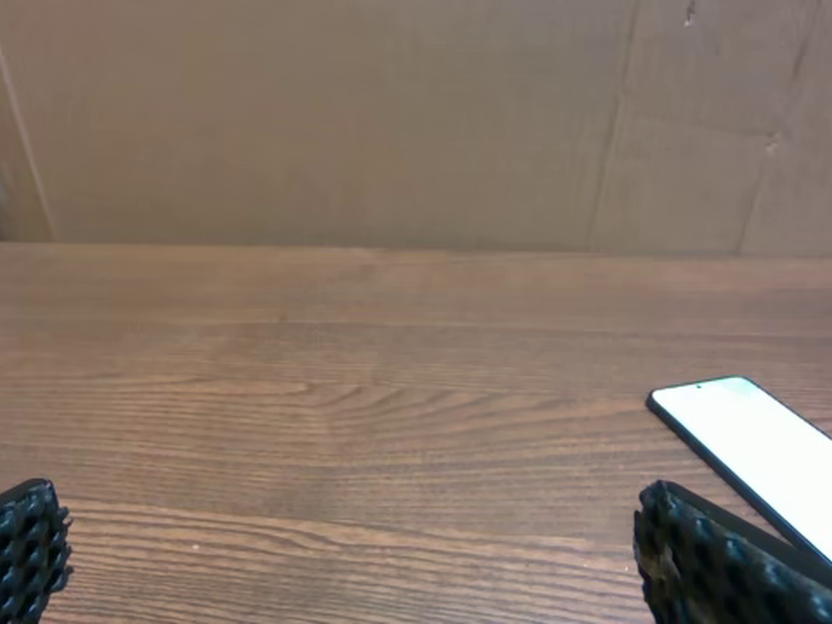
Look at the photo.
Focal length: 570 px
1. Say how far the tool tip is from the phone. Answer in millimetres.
332
